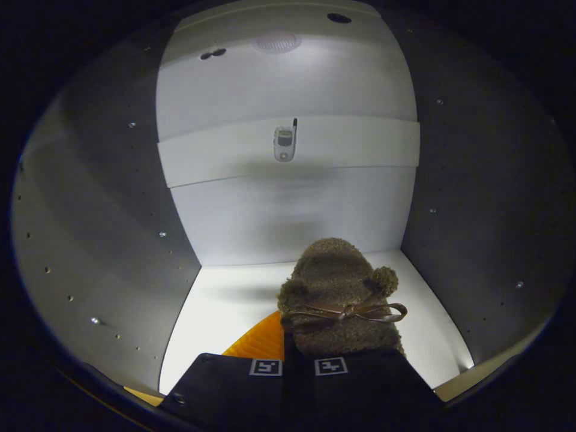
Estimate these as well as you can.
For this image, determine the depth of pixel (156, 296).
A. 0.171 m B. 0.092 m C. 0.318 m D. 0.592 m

A. 0.171 m

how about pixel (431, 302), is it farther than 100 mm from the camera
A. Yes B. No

A. Yes

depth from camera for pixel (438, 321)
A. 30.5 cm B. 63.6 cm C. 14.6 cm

C. 14.6 cm

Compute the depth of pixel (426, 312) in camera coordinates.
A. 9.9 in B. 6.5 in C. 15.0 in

B. 6.5 in

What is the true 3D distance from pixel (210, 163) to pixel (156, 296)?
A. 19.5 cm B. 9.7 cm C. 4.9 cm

A. 19.5 cm

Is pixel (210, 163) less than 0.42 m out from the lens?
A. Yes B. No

A. Yes

